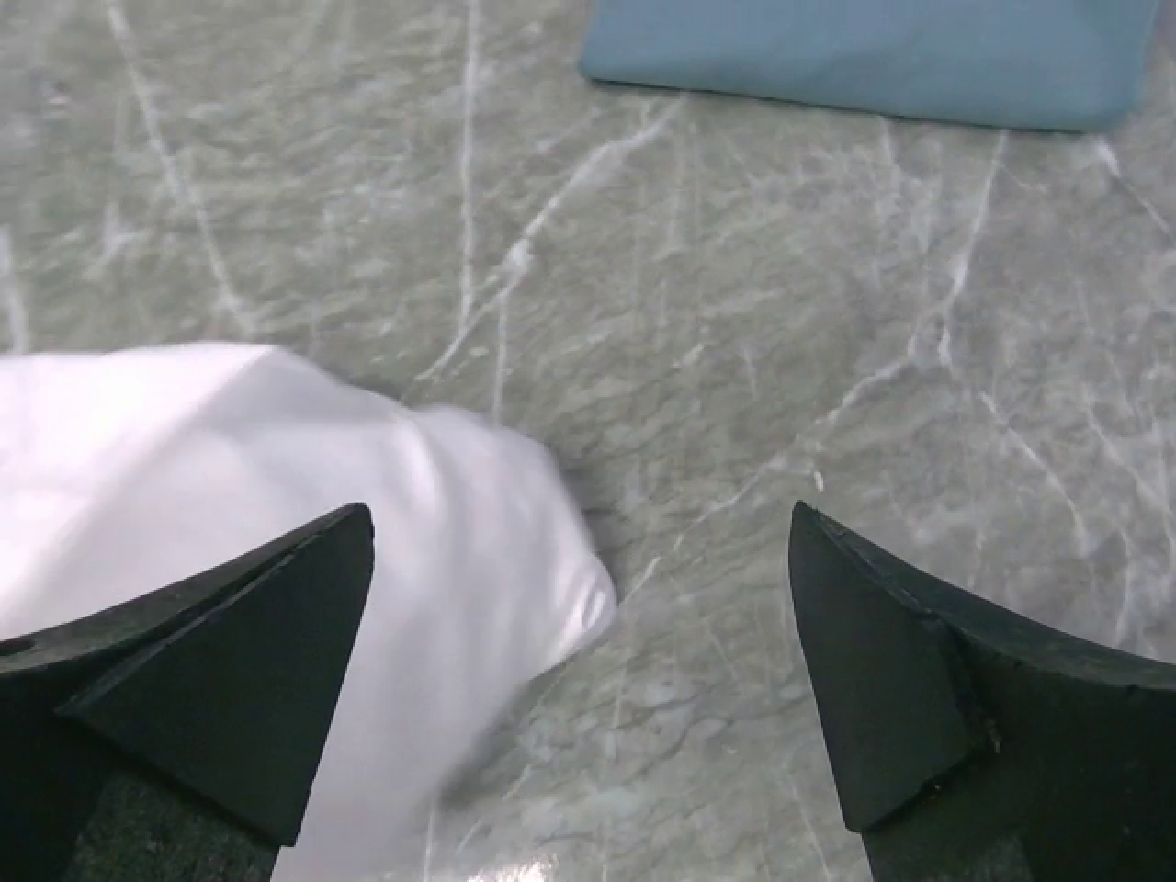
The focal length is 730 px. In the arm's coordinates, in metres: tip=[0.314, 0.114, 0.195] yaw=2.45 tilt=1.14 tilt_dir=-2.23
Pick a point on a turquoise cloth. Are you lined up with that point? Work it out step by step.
Turquoise cloth: pixel (985, 63)
Spot straight below the gripper: (627, 585)
Error right in the image ≈ 0.181 m
Error up in the image ≈ 0.251 m
Image right, in the arm's axes = (cos(yaw), sin(yaw)) = (cos(2.45), sin(2.45)) = (-0.770, 0.638)
Image up, in the arm's axes = (-sin(yaw), cos(yaw)) = (-0.638, -0.770)
Move = error right × image right + error up × image up = 0.181 × (-0.770, 0.638) + 0.251 × (-0.638, -0.770) = (-0.300, -0.078) m
Goal = tip + move = (0.314, 0.114) + (-0.300, -0.078) = (0.014, 0.036) m
Distance to move = √((-0.300)² + (-0.078)²) = 0.310 m
Lined up (within 0.02 m)? 0.310 ≥ 0.02, so no
